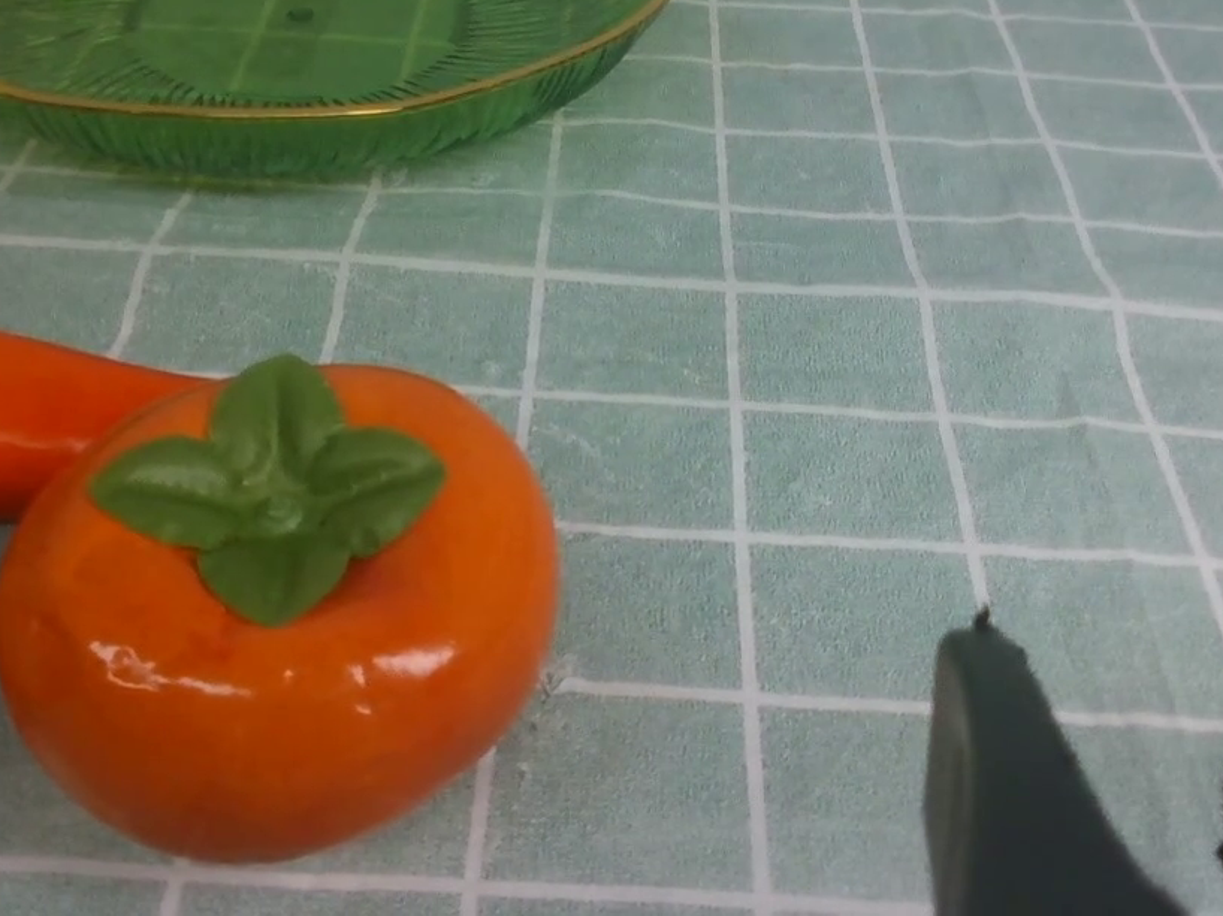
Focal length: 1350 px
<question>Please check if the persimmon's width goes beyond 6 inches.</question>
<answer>No.</answer>
